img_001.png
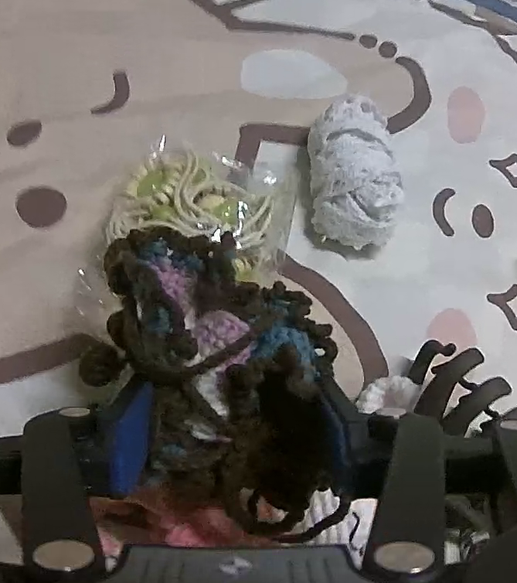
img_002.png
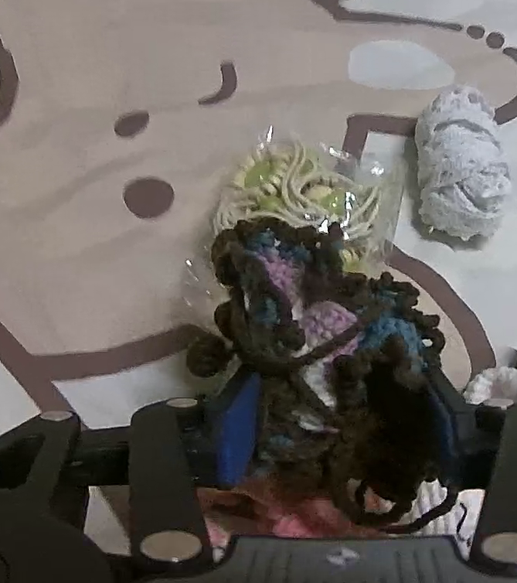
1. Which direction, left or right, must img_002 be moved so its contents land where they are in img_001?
left
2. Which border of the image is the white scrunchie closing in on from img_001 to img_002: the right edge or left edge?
right edge
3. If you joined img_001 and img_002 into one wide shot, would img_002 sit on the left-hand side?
yes
